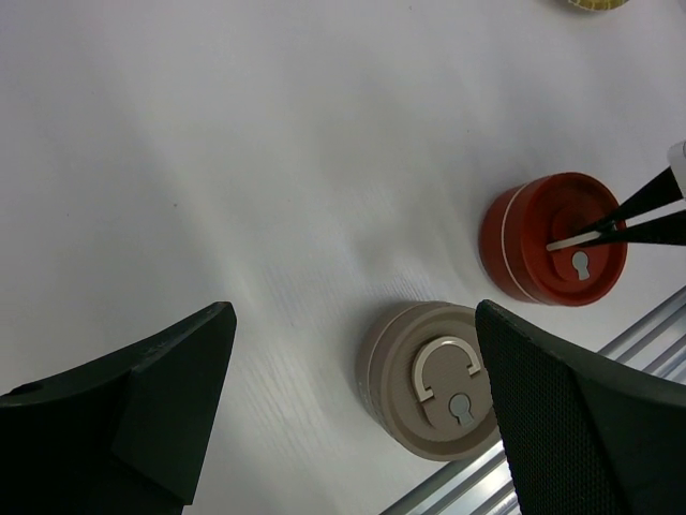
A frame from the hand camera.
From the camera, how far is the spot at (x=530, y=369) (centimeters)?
10.2 cm
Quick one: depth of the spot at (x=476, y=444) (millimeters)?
314 mm
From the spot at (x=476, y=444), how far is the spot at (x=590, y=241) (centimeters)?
18.2 cm
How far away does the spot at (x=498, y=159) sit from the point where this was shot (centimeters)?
41.0 cm
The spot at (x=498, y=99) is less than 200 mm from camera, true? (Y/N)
N
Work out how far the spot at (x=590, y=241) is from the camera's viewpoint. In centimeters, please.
33.2 cm
